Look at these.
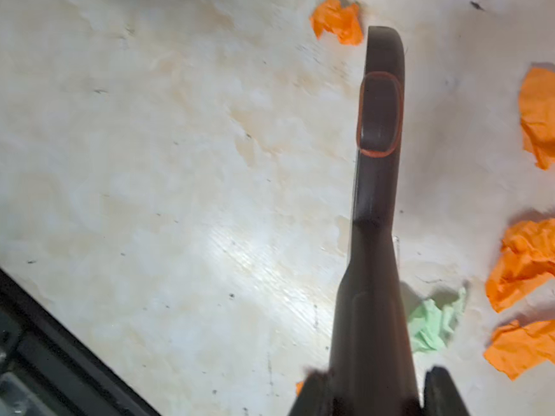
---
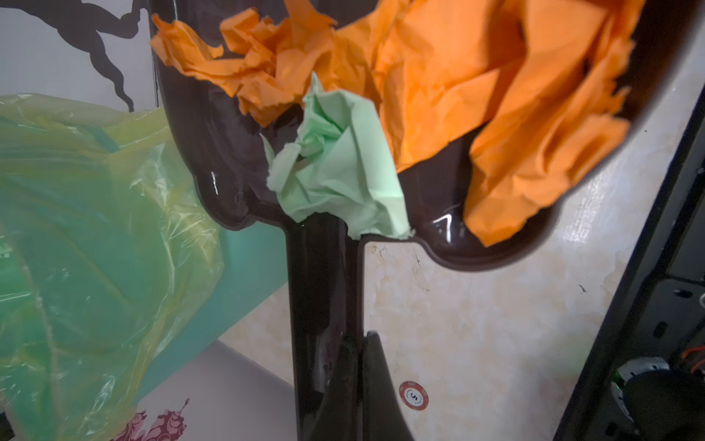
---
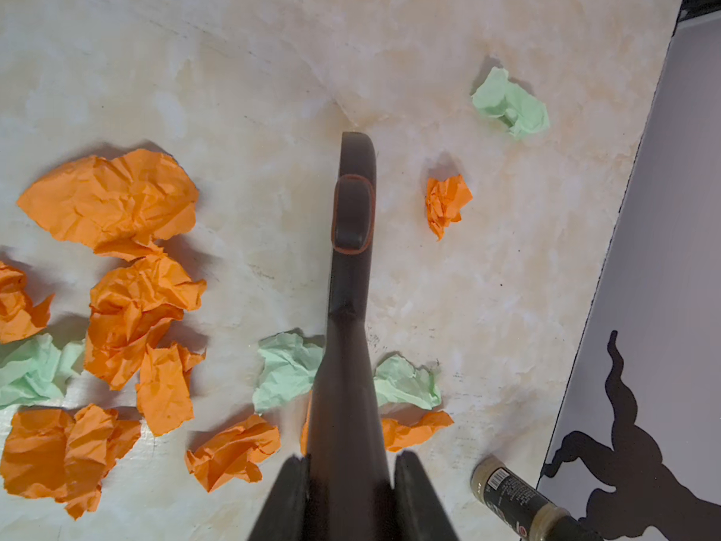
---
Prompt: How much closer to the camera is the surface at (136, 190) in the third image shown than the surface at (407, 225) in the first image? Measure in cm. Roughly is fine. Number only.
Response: 11

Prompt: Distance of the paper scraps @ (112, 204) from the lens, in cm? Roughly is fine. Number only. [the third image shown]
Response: 21

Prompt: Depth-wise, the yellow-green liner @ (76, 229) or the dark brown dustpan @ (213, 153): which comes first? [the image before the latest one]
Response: dark brown dustpan

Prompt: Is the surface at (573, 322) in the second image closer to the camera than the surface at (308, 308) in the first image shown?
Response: Yes

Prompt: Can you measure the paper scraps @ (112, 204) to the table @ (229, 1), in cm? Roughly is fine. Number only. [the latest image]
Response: 13

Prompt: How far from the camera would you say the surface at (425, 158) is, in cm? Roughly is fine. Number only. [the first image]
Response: 31

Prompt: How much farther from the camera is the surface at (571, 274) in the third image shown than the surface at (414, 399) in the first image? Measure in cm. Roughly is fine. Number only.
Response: 33

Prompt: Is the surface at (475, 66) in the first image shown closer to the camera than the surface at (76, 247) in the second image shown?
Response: No

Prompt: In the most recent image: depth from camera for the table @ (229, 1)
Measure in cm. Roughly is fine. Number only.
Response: 23

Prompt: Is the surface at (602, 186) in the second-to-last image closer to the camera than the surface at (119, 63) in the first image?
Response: Yes

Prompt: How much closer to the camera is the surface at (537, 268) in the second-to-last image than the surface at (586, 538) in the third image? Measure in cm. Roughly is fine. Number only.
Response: 5

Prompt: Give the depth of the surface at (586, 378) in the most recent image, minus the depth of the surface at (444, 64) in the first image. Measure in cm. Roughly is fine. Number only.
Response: 20

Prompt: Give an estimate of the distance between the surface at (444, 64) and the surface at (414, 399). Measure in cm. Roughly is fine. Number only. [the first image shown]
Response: 27

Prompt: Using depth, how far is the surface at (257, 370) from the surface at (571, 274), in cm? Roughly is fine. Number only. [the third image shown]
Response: 32

